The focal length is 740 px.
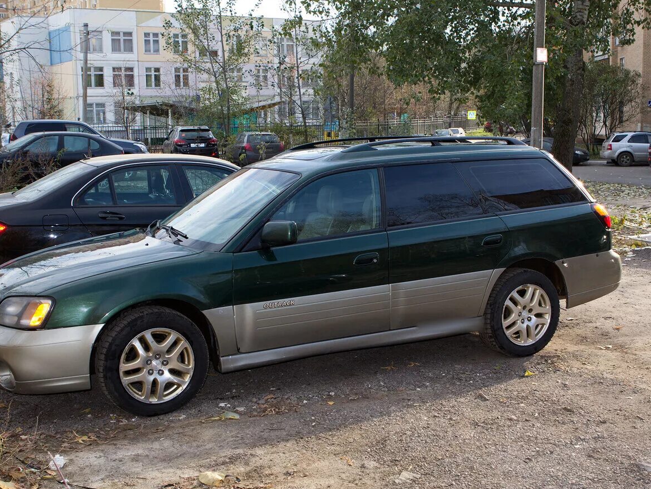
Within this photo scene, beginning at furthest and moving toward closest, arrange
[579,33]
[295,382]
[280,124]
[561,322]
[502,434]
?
[280,124], [579,33], [561,322], [295,382], [502,434]

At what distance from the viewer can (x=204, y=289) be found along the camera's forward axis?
490 centimetres

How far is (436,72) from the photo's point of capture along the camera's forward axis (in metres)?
19.2

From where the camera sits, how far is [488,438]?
4.43m

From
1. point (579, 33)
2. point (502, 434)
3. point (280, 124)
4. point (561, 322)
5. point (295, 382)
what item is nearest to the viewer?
point (502, 434)

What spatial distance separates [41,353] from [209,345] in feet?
3.79

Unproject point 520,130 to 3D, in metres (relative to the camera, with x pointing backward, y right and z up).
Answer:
(-46.42, 12.18, 7.10)

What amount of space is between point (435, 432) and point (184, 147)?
27670 mm

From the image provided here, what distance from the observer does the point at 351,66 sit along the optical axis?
20.4 meters

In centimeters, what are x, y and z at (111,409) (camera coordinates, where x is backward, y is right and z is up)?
(-505, -146, -112)

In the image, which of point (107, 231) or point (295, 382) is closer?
point (295, 382)

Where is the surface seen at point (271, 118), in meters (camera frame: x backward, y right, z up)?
(-33.77, -2.44, 5.73)

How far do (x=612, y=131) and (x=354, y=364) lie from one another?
42.6 metres

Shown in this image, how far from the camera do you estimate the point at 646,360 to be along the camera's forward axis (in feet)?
19.3

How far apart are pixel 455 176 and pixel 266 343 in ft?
6.62

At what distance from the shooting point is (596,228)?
630cm

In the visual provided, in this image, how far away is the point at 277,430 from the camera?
4612 mm

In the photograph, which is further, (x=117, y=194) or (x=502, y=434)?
(x=117, y=194)

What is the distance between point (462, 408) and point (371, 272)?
113cm

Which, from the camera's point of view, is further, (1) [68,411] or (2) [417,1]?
(2) [417,1]

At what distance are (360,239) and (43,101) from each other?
40.8 meters

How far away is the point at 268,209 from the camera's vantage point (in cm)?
519

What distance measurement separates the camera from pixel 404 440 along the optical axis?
442 centimetres
